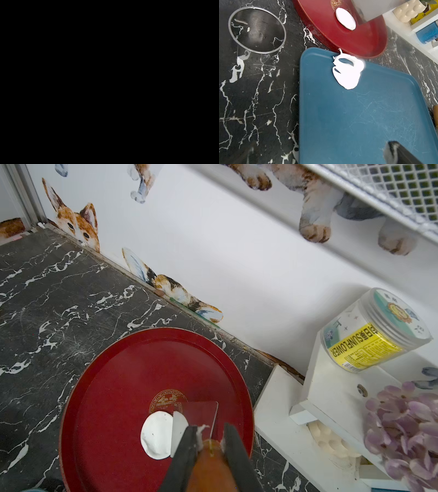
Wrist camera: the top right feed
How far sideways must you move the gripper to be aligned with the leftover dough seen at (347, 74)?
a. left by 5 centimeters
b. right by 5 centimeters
b. right by 5 centimeters
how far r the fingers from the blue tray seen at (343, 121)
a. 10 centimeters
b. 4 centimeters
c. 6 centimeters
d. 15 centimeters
d. 15 centimeters
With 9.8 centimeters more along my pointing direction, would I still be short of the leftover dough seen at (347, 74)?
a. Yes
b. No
a. Yes
